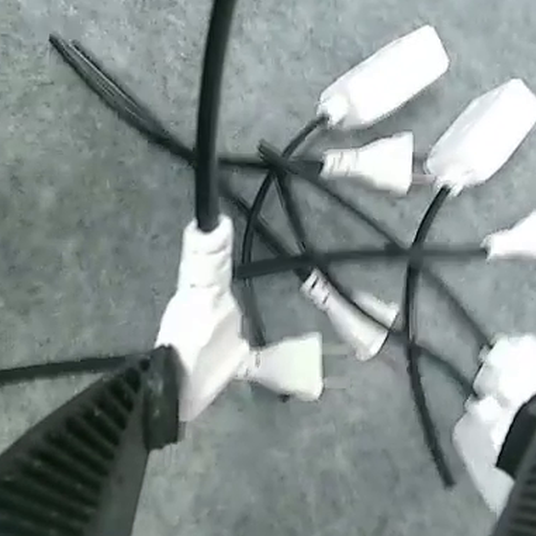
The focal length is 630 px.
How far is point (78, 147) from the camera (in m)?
0.24
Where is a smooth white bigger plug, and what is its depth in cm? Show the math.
Location: (498, 120)
Opposite edges: (441, 186), (527, 87)
Apparent size = √((527 − 441)² + (186 − 87)²) = 131 px
Physical size ≈ 5.8 cm
Depth = focal length × physical size / apparent size = 630 × 5.8 / 131 = 27.9 cm
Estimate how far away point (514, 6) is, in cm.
33.2
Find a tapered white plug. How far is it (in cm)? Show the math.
Location: (414, 61)
Opposite edges: (328, 120), (441, 42)
Apparent size = √((441 − 328)² + (120 − 42)²) = 137 px
Physical size ≈ 5.8 cm
Depth = focal length × physical size / apparent size = 630 × 5.8 / 137 = 26.7 cm
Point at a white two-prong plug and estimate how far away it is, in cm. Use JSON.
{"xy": [201, 327], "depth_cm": 13.5}
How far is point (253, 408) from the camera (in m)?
0.24
